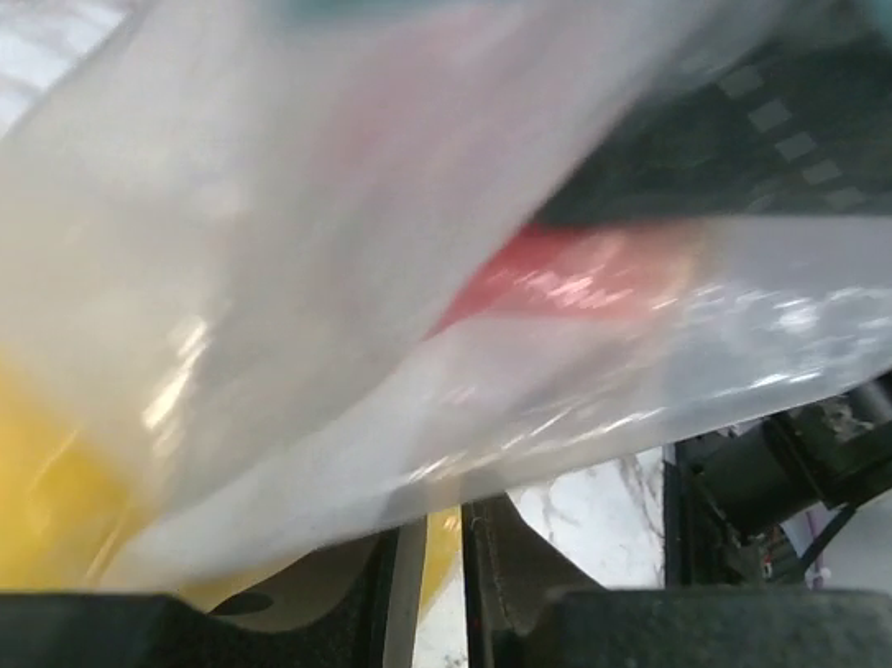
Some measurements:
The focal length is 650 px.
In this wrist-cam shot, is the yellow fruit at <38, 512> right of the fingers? no
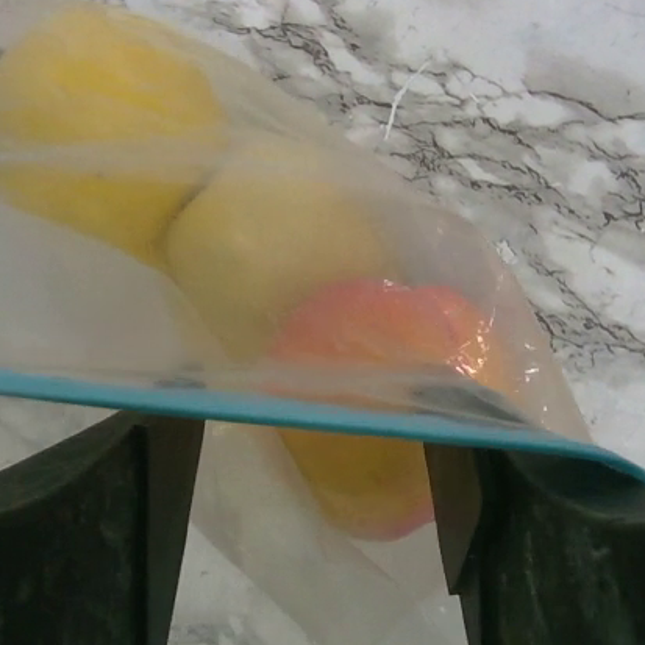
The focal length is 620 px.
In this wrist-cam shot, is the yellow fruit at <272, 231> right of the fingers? no
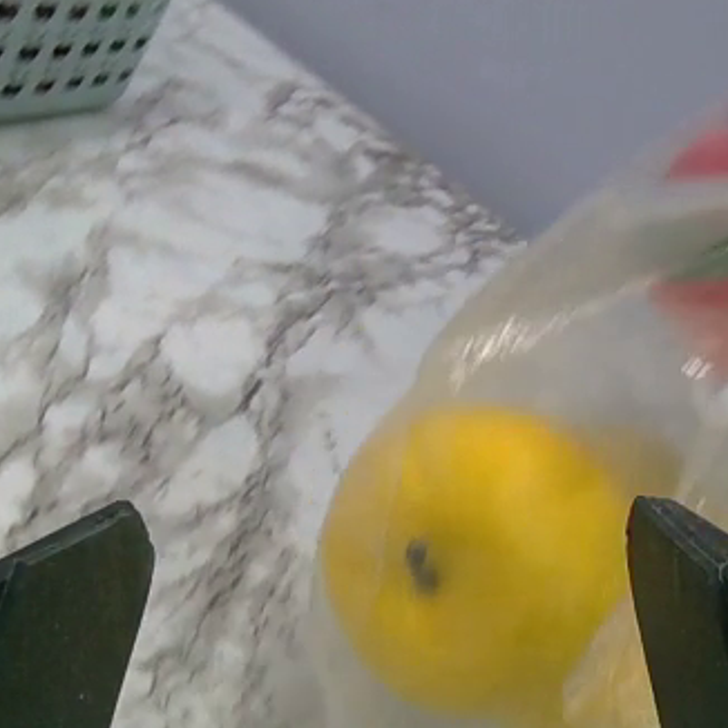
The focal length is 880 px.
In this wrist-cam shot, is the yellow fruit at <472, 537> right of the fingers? yes
